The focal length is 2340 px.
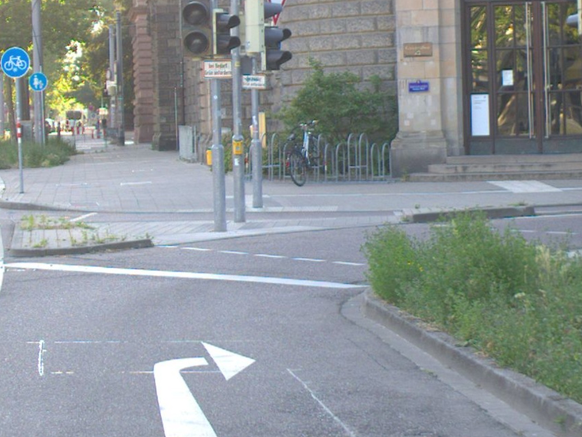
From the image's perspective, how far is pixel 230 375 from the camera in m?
14.7

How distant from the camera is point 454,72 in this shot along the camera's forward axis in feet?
155

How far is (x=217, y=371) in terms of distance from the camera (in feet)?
48.9

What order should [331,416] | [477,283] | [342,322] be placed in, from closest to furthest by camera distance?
[331,416] < [477,283] < [342,322]

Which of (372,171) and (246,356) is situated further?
(372,171)

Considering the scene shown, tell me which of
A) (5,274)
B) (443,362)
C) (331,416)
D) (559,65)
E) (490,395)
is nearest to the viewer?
(331,416)

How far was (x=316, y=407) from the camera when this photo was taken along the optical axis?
12977 millimetres

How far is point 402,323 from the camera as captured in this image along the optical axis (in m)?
17.7

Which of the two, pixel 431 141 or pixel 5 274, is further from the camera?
pixel 431 141

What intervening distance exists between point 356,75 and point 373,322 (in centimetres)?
2967

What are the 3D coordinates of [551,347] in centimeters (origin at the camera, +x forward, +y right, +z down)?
(1469, 163, 80)

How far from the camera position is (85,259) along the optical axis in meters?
25.9

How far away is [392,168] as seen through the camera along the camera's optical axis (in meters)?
49.2

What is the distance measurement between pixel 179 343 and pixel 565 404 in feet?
17.1

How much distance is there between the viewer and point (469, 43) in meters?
47.3

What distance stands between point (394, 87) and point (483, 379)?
35.3 metres

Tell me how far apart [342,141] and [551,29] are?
4788mm

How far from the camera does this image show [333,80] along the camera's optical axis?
47.7 metres

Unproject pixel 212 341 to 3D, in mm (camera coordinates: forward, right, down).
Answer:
(17035, -570, 883)

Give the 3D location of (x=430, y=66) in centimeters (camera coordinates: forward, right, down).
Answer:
(4744, 284, -305)

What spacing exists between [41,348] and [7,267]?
8593 mm

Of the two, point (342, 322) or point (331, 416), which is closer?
point (331, 416)

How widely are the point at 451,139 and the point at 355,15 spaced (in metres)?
4.23
